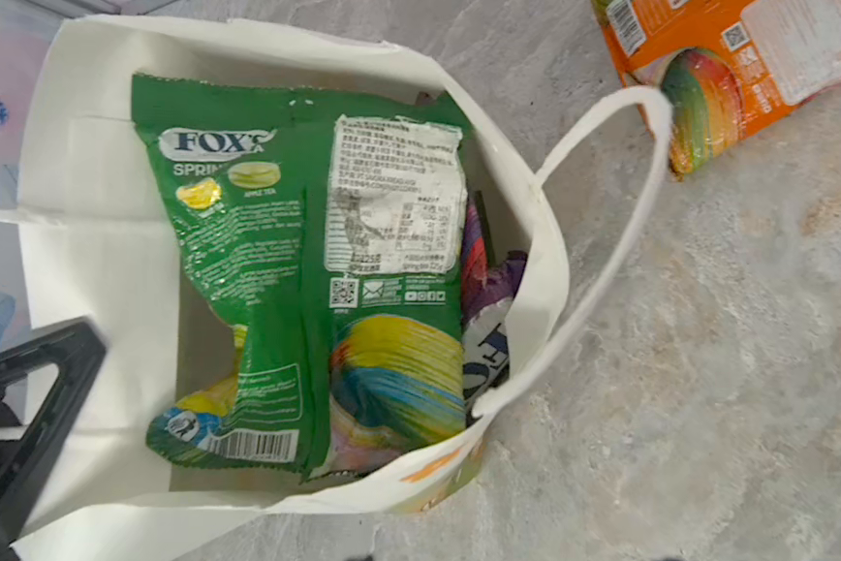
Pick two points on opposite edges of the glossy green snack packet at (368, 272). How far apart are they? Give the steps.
Real size ≈ 11.2 cm
Edges: (191, 281), (489, 267)
Apparent size = √((489 - 191)² + (281 - 267)²) = 298 px
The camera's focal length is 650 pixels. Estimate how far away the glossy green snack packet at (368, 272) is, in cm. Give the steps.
Distance = focal length × real size / apparent size = 650 × 11.2 / 298 = 24.4 cm
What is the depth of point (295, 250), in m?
0.24
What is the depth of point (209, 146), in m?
0.24
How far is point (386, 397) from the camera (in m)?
0.24
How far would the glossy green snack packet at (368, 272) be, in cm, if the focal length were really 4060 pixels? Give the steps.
Distance = focal length × real size / apparent size = 4060 × 11.2 / 298 = 152.6 cm
